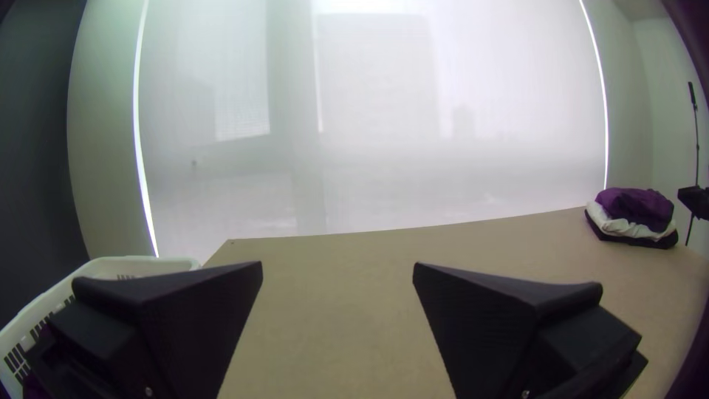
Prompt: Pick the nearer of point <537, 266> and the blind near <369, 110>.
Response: point <537, 266>

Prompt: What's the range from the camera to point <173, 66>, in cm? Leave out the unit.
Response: 56.5

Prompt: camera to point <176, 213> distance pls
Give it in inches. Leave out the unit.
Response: 26.9

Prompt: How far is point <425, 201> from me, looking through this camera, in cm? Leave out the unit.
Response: 67.9

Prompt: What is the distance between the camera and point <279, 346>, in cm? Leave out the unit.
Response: 22.1

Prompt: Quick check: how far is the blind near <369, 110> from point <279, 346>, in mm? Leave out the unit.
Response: 565

